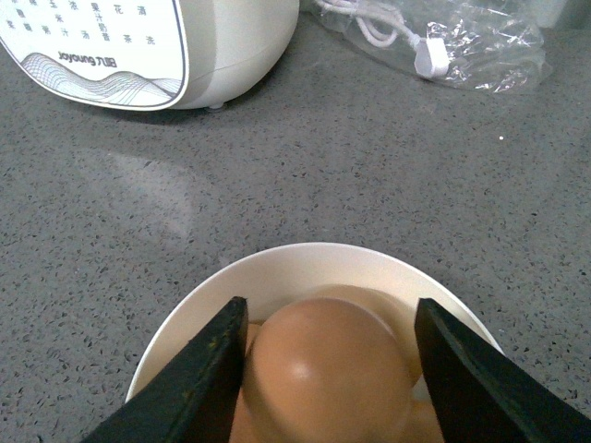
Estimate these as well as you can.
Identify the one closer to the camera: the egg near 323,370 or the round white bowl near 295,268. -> egg
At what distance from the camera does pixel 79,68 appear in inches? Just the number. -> 9.7
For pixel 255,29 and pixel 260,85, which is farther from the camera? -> pixel 260,85
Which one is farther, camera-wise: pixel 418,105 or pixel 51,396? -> pixel 418,105
